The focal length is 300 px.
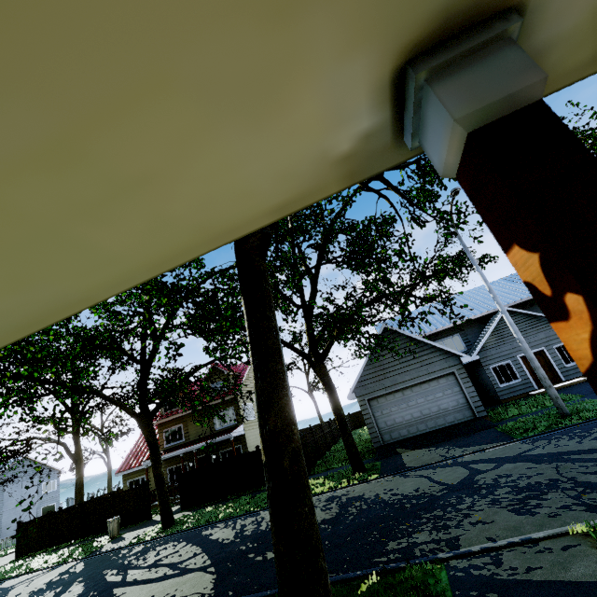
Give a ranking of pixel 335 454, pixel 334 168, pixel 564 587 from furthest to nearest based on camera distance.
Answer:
pixel 335 454
pixel 564 587
pixel 334 168

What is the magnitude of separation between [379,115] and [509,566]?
6.57 m

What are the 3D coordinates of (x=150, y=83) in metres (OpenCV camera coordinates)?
(-0.25, -0.36, 0.50)

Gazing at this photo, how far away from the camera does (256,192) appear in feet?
2.62

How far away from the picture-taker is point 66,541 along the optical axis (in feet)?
66.4

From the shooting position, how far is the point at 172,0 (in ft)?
1.38

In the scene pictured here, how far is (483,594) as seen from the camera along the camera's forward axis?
4043 mm

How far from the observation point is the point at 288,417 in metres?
5.03

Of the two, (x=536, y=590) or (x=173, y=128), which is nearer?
(x=173, y=128)

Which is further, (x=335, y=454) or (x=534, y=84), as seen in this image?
(x=335, y=454)

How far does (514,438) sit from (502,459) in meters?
2.55

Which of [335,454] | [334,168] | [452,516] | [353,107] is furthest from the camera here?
[335,454]

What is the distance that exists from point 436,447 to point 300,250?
1274 centimetres

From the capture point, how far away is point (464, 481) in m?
8.59

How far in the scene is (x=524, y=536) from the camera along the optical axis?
5.20 metres

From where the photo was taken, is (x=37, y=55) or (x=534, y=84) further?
(x=534, y=84)

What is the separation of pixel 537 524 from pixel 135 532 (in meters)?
19.5

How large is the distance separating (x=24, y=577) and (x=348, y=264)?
73.5 feet

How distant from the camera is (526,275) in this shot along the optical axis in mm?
547

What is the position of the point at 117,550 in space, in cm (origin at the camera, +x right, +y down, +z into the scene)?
(-859, 1195, 1413)

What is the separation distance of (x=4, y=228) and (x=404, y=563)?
24.2 feet

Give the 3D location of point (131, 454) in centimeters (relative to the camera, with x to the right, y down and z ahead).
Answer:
(-1553, 1457, 2784)

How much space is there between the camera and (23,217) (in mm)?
664
